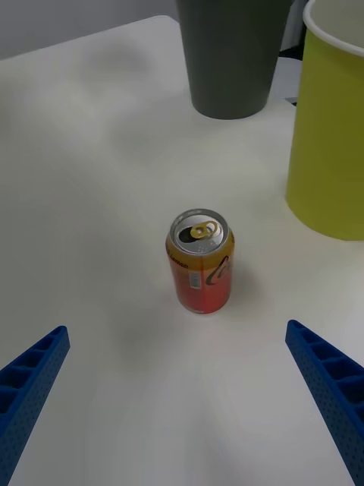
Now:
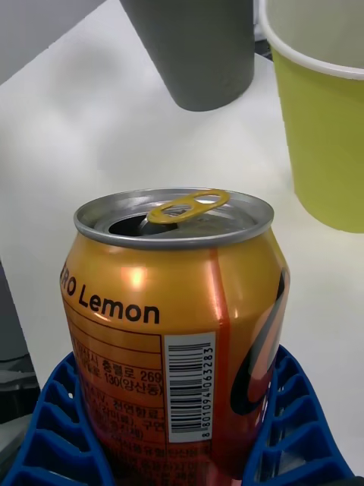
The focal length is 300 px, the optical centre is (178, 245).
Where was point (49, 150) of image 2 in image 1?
[63, 114]
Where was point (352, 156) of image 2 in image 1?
[351, 147]
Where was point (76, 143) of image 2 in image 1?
[91, 114]
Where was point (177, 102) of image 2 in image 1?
[196, 107]
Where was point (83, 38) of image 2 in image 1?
[120, 38]
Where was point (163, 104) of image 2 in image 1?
[182, 105]
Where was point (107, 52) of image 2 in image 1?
[140, 54]
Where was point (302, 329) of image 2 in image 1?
[273, 304]
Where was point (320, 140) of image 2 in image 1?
[328, 129]
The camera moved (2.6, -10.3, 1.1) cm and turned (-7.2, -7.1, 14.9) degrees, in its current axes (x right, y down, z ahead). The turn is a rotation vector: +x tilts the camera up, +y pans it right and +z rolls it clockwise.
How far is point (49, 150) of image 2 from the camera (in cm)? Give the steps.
Match in image 1: (63, 114)
Lens distortion: small
Without the rotation = (63, 114) rotated by (7.2, 7.1, -14.9) degrees = (64, 105)
Shift in y = 105 - 150 = -45 px
Pixels from centre = 105 - 245 = -140 px
Depth = (focal length * move down - pixels from centre * move ahead) / shift = (300 * (-10.3) - (-140) * 1.1) / (-45) = (-3090 - (-154)) / (-45) = -2936 / (-45) = 65.2 cm
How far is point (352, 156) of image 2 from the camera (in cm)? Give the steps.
Match in image 1: (351, 147)
Lens distortion: small
Without the rotation = (351, 147) rotated by (7.2, 7.1, -14.9) degrees = (375, 39)
Shift in y = 39 - 156 = -117 px
Pixels from centre = 39 - 245 = -206 px
Depth = (focal length * move down - pixels from centre * move ahead) / shift = (300 * (-10.3) - (-206) * 1.1) / (-117) = (-3090 - (-226.6)) / (-117) = -2863.4 / (-117) = 24.5 cm
